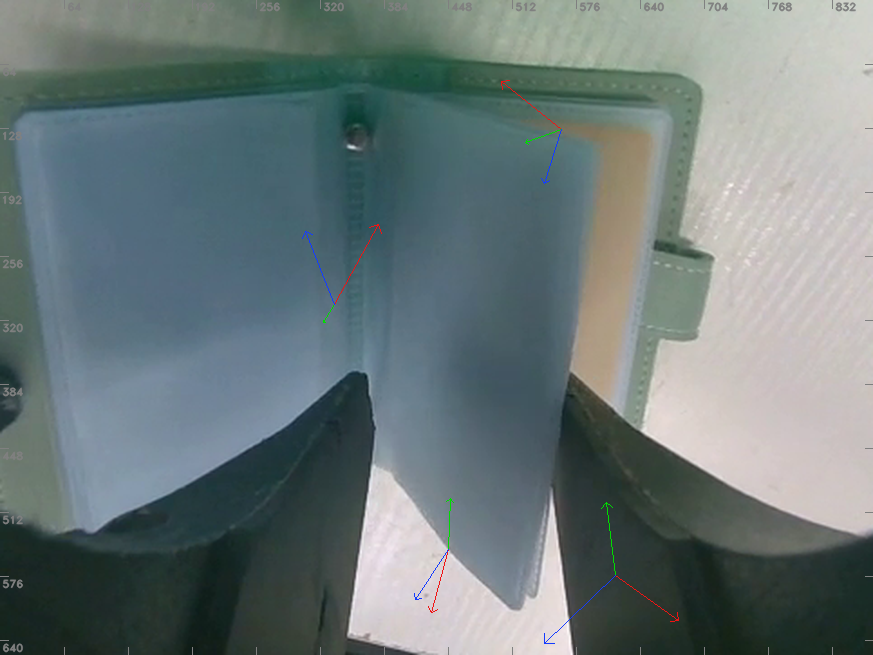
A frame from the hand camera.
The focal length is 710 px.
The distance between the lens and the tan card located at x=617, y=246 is 16.0 cm.
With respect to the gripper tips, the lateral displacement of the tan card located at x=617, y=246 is 3.6 cm right.
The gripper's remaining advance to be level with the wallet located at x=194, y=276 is 0.5 cm.
